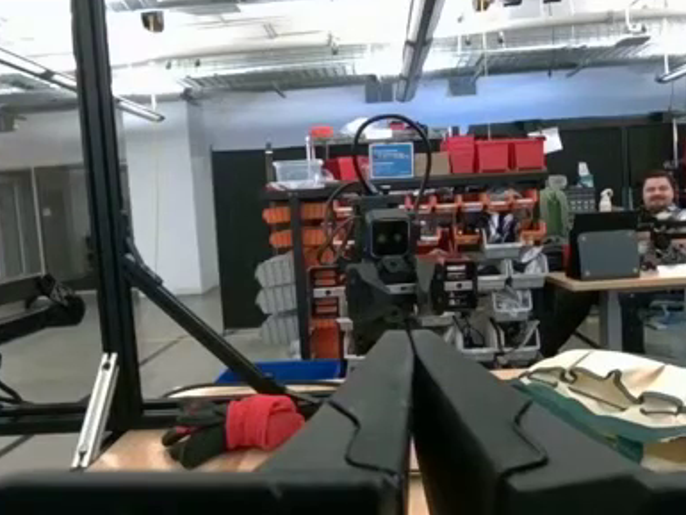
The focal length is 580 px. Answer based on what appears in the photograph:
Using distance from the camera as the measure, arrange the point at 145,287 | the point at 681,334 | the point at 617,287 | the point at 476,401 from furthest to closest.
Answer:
the point at 681,334 > the point at 617,287 > the point at 145,287 > the point at 476,401

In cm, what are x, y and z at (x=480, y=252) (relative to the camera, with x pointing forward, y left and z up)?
(233.1, -55.6, 2.2)

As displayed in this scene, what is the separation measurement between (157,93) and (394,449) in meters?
5.828

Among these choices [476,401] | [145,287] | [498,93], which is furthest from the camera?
[498,93]

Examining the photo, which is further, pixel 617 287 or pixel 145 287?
pixel 617 287

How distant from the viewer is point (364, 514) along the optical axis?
35mm

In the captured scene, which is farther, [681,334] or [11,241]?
[11,241]

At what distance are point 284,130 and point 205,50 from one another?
1.047 m

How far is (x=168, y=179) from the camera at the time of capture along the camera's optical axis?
216.27 inches

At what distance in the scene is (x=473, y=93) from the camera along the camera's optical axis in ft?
17.104

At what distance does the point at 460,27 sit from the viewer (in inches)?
179.56

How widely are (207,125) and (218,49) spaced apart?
0.957 metres

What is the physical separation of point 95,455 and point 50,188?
5356 mm

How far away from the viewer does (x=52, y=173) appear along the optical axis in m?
5.388

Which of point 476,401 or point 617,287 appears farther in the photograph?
point 617,287

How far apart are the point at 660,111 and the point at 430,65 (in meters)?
2.085

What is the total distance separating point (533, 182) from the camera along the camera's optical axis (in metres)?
2.430

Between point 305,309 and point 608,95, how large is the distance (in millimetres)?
3800

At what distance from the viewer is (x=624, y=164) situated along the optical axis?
474.6 centimetres

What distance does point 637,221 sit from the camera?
222.0cm

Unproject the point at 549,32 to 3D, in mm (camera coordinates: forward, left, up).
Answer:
(4685, -1700, 1848)

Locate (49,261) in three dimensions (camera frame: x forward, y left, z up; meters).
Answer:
(5.367, 2.735, -0.032)

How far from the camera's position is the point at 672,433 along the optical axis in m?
0.529
